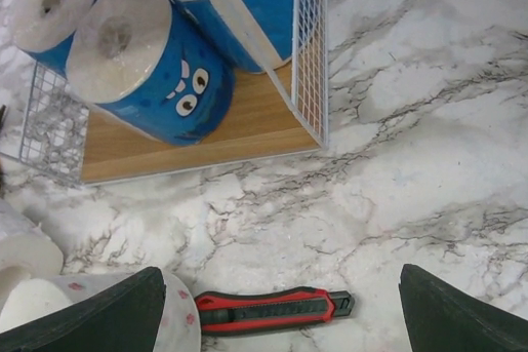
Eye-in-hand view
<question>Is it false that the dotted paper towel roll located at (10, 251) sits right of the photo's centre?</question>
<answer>Yes</answer>
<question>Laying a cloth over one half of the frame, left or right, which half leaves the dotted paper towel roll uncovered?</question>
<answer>Right</answer>
